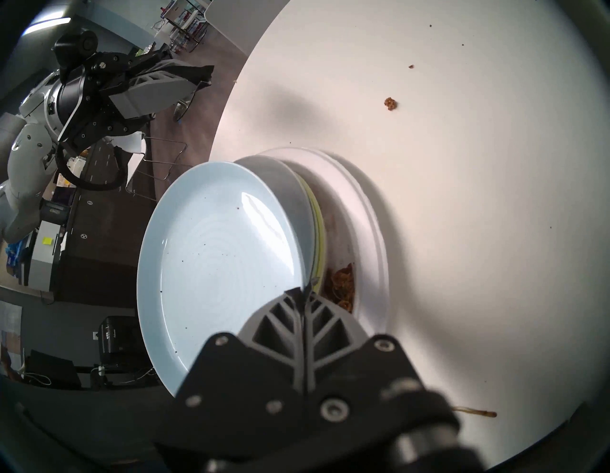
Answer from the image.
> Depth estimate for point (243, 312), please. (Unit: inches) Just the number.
6.8
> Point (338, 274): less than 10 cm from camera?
no
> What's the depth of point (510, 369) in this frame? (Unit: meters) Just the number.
0.096
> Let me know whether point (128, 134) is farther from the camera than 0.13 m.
yes
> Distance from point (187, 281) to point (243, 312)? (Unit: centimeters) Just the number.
6.9
